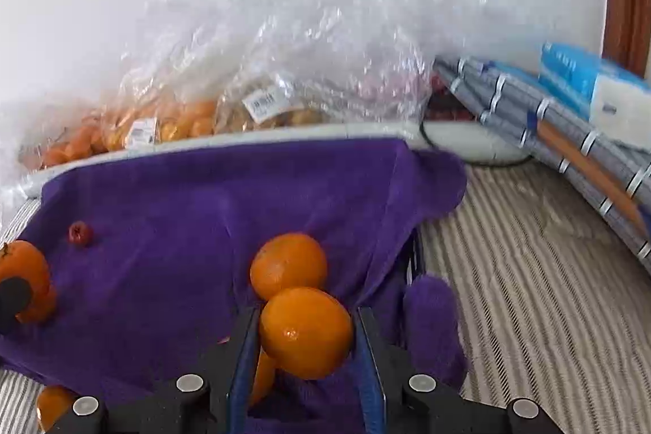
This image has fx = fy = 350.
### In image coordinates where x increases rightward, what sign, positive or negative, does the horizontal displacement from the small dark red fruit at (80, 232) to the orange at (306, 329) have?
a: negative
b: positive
b

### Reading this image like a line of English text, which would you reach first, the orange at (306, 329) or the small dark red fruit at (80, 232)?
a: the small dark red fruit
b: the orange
a

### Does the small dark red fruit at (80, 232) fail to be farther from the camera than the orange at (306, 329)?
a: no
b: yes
a

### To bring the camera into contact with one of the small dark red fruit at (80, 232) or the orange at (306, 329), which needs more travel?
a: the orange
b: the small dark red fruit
b

